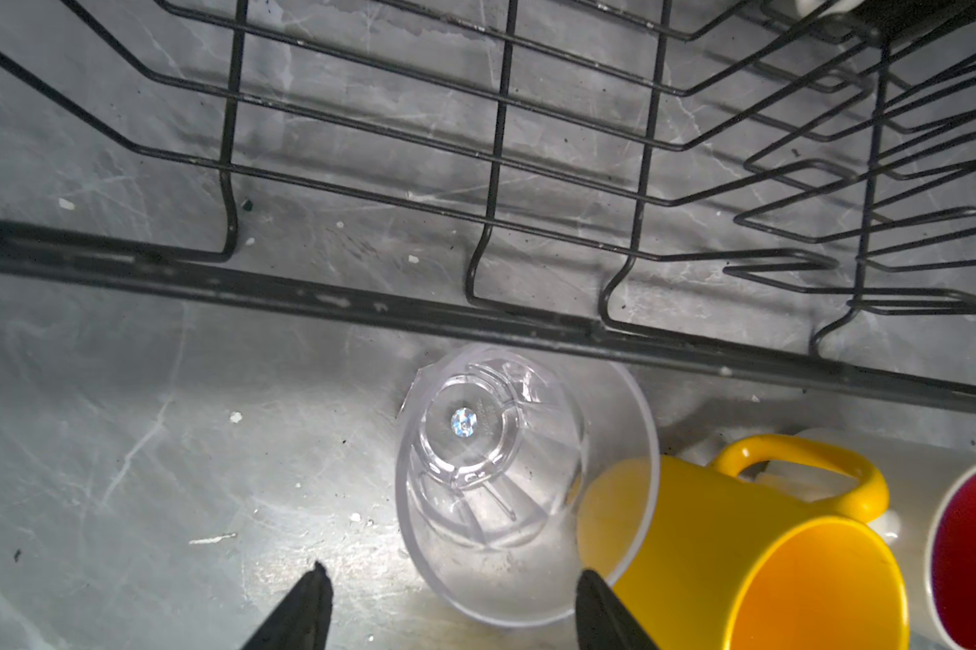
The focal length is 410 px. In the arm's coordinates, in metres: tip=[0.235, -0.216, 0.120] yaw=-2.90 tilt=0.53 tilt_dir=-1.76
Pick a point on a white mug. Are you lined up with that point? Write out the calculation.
White mug: at (941, 482)
Spot straight below the gripper: (395, 474)
Offset right in the image ≈ 0.229 m
Offset up in the image ≈ 0.001 m
Image right, in the arm's axes = (cos(yaw), sin(yaw)) = (cos(-2.90), sin(-2.90)) = (-0.971, -0.239)
Image up, in the arm's axes = (-sin(yaw), cos(yaw)) = (0.239, -0.971)
Move = offset right * image right + offset up * image up = 0.229 * (-0.971, -0.239) + 0.001 * (0.239, -0.971) = (-0.222, -0.056) m
New position = tip + move = (0.235, -0.216) + (-0.222, -0.056) = (0.013, -0.272) m
Distance to move = sqrt((-0.222)^2 + (-0.056)^2) = 0.229 m
Lined up (within 0.02 m)? 0.229 >= 0.02, so no
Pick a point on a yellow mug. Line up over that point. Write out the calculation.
Yellow mug: at (805, 600)
Spot straight below the gripper: (395, 474)
Offset right in the image ≈ 0.163 m
Offset up in the image ≈ -0.042 m
Image right, in the arm's axes = (cos(yaw), sin(yaw)) = (cos(-2.90), sin(-2.90)) = (-0.971, -0.239)
Image up, in the arm's axes = (-sin(yaw), cos(yaw)) = (0.239, -0.971)
Move = offset right * image right + offset up * image up = 0.163 * (-0.971, -0.239) + (-0.042) * (0.239, -0.971) = (-0.168, 0.002) m
New position = tip + move = (0.235, -0.216) + (-0.168, 0.002) = (0.067, -0.214) m
Distance to move = sqrt((-0.168)^2 + 0.002^2) = 0.168 m
Already lined up (within 0.02 m)? 0.168 >= 0.02, so no
